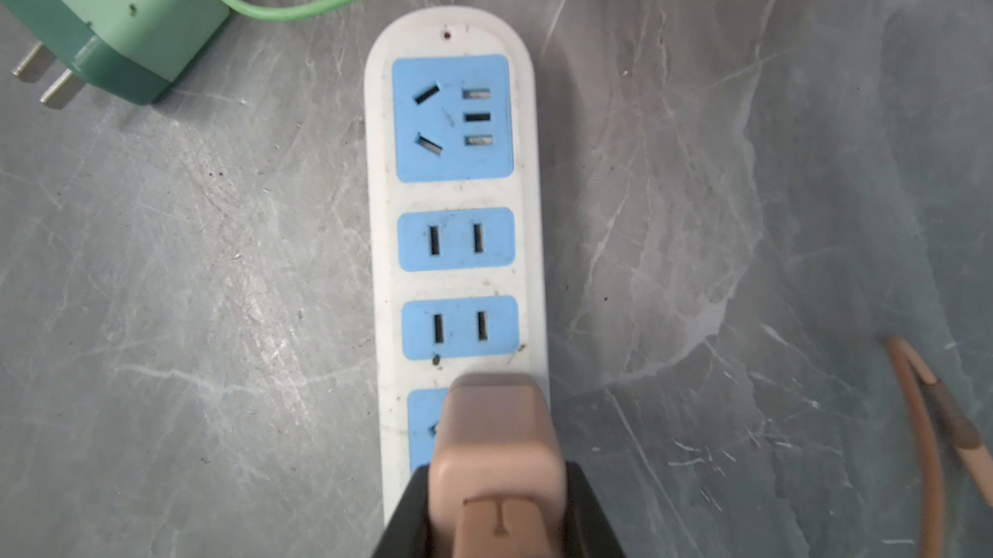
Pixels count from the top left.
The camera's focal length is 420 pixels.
Operator: What horizontal-and-vertical displacement aligns the gripper with the power strip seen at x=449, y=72?
Robot: left: 1.6 cm and up: 7.7 cm
Operator: How deep is the power strip relative to the fingertips, in the gripper's pointing direction?
Robot: approximately 6.8 cm
